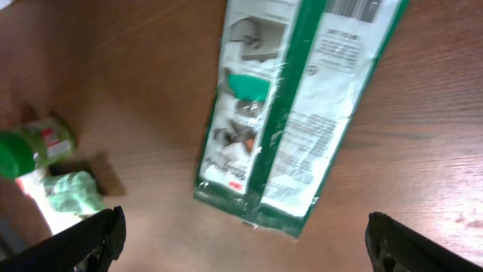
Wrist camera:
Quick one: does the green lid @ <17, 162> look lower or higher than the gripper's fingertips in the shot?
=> higher
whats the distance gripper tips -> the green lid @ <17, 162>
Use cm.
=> 36.4 cm
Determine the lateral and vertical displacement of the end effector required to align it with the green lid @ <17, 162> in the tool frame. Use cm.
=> left 29.0 cm, down 9.3 cm
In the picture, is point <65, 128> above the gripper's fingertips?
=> yes
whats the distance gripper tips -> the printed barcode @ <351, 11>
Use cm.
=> 19.0 cm
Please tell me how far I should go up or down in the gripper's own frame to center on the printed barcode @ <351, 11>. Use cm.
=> up 8.0 cm
